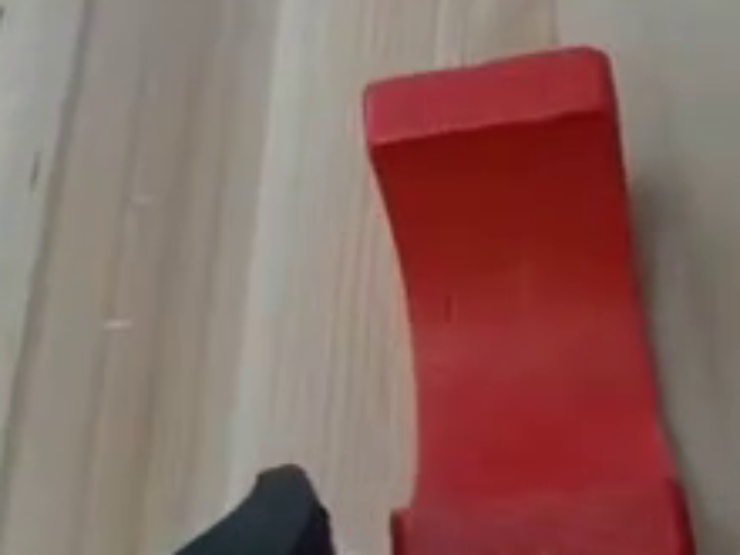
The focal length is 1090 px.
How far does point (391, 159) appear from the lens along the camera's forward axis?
126mm

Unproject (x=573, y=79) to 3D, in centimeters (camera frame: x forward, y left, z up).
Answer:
(12.3, -2.3, 2.2)

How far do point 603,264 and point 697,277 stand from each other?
1.9 cm

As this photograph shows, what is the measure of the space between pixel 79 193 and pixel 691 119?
91mm

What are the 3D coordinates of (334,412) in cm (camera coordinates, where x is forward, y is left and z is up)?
(14.4, 0.4, -1.8)

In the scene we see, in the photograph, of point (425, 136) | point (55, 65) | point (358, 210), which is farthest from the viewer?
point (55, 65)

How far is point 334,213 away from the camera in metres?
0.157

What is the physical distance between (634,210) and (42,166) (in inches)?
3.54

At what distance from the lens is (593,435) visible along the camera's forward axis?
4.76 inches

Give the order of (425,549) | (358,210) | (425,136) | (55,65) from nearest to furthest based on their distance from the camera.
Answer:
1. (425,549)
2. (425,136)
3. (358,210)
4. (55,65)

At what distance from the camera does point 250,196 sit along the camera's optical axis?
0.529ft

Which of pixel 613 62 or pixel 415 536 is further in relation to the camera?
pixel 613 62

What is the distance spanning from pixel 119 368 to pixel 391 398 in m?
0.040

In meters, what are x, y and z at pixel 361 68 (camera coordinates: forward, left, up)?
(0.166, 0.001, 0.031)

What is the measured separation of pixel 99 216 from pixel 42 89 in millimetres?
27

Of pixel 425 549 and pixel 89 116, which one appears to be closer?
pixel 425 549

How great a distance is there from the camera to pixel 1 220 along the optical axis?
0.555 feet

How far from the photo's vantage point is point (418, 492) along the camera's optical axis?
0.397ft

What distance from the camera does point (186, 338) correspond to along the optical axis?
0.154 metres

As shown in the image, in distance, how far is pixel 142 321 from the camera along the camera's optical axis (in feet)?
0.514

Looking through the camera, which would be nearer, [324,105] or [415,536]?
[415,536]

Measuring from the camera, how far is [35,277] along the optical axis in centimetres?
16.4

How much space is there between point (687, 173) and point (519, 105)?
0.118 feet
